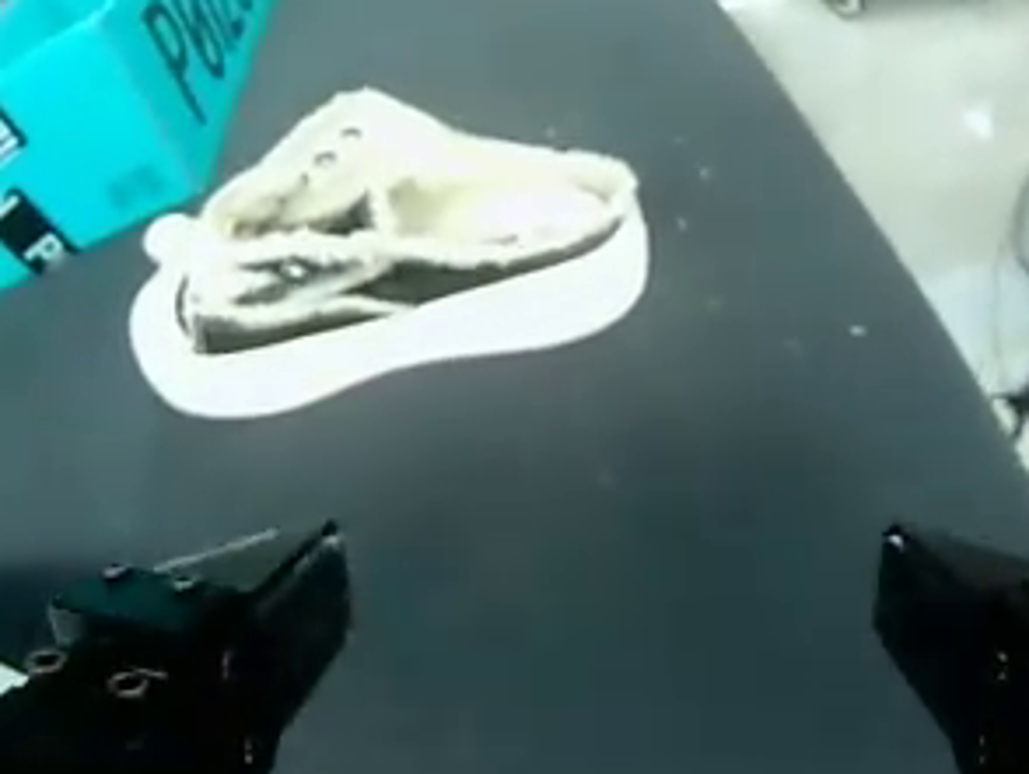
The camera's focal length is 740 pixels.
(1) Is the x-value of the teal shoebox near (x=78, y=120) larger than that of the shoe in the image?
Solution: no
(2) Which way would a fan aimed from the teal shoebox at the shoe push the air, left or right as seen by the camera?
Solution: right
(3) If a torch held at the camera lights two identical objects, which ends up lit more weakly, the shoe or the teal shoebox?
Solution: the teal shoebox
